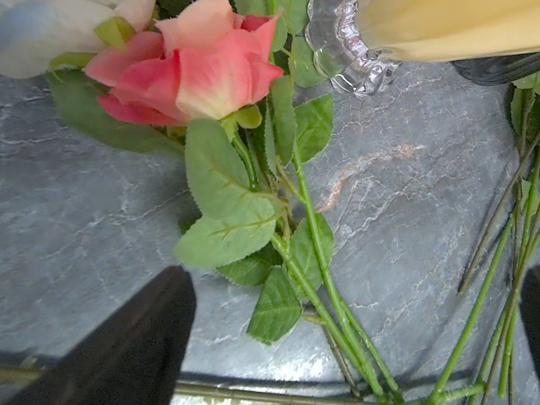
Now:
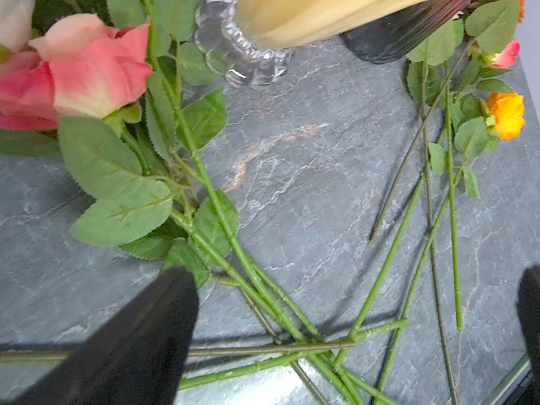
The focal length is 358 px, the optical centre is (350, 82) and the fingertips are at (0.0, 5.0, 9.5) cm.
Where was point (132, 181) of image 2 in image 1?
[241, 197]
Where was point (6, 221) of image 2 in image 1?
[103, 220]
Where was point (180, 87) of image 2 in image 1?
[292, 90]
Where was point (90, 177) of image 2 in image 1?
[204, 191]
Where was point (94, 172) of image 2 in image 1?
[208, 185]
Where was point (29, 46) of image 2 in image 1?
[154, 26]
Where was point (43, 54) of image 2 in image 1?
[171, 39]
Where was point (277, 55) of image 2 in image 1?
[391, 65]
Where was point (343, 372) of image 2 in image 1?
out of view
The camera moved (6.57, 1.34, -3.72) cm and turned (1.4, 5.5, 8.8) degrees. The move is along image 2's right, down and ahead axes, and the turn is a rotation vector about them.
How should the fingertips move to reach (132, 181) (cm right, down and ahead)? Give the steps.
Same point in image 1: (241, 197)
Lens distortion: small
With the camera's turn undone = (241, 197) rotated by (-1.4, -5.5, -8.8) degrees = (222, 229)
Disparity in x = 222 - 132 = 90 px
Pixels from centre = 222 - 350 = -128 px
Depth = (focal length · move right - pixels from centre · move ahead) / disparity = (358 · 6.57 - (-128) · (-3.72)) / 90 = (2352.06 - 476.16) / 90 = 1875.9 / 90 = 20.8 cm
Right of the camera ≈ -12.7 cm
Down from the camera ≈ 5.4 cm
From the fingertips = (right, down, depth) - fingertips = (-12.7, 5.4, 20.8) - (0.0, 5.0, 9.5) = (-12.7, 0.4, 11.3) cm
Is that point where the fingertips would close? no
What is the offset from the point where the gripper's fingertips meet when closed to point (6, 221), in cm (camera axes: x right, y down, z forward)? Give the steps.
Same point in image 1: (103, 220)
Lens distortion: small
With the camera's turn undone = (103, 220) rotated by (-1.4, -5.5, -8.8) degrees = (73, 283)
Disparity in x = 73 - 6 = 67 px
Pixels from centre = 73 - 350 = -277 px
Depth = (focal length · move right - pixels from centre · move ahead) / disparity = (358 · 6.57 - (-277) · (-3.72)) / 67 = (2352.06 - 1030.44) / 67 = 1321.62 / 67 = 19.7 cm
Right of the camera ≈ -19.0 cm
Down from the camera ≈ 7.2 cm
From the fingertips = (right, down, depth) - fingertips = (-19.0, 7.2, 19.7) - (0.0, 5.0, 9.5) = (-19.0, 2.2, 10.2) cm
Is that point where the fingertips would close? no
